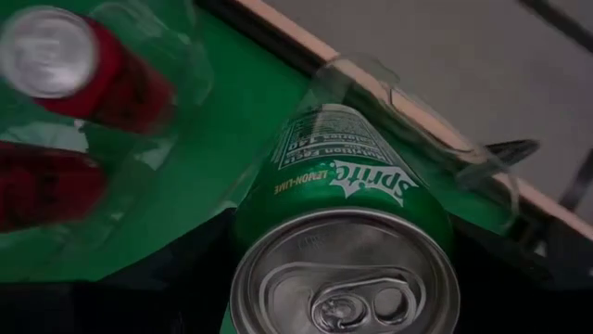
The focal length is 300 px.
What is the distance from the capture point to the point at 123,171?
307mm

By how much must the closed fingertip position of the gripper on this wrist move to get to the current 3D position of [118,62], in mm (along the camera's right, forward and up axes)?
(-127, 82, 87)

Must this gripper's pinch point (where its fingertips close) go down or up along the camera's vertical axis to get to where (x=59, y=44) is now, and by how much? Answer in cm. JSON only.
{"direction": "up", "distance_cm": 9.5}

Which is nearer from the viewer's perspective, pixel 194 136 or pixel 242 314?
pixel 242 314

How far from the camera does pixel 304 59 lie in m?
0.310

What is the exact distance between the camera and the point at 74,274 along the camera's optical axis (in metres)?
0.304

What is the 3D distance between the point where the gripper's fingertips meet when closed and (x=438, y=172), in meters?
0.256

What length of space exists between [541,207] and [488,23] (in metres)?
0.752

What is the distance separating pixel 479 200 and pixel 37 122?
1.559 ft

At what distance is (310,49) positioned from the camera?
30.1cm

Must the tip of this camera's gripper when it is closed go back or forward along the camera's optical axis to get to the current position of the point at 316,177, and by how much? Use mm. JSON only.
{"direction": "back", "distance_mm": 32}

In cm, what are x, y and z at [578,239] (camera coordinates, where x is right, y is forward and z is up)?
(30.0, 32.1, -7.5)

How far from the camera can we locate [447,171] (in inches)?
12.62

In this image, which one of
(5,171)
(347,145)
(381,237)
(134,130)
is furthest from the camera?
(134,130)

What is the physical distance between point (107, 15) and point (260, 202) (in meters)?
0.348

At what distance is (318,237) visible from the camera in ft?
0.243

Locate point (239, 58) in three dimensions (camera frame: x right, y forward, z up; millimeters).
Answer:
(-64, 319, 117)

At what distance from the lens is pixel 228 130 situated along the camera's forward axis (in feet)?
1.038

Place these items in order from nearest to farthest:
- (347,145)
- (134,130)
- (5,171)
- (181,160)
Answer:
(347,145)
(5,171)
(134,130)
(181,160)

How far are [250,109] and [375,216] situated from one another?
0.268 metres

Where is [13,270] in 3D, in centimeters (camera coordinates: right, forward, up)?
(-28.8, 30.1, -10.1)

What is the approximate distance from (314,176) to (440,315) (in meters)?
0.049

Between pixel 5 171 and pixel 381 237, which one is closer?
pixel 381 237

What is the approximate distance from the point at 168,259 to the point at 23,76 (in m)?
0.188

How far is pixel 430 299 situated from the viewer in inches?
3.09

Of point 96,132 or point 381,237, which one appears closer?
point 381,237

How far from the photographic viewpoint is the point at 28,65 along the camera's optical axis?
0.179 meters
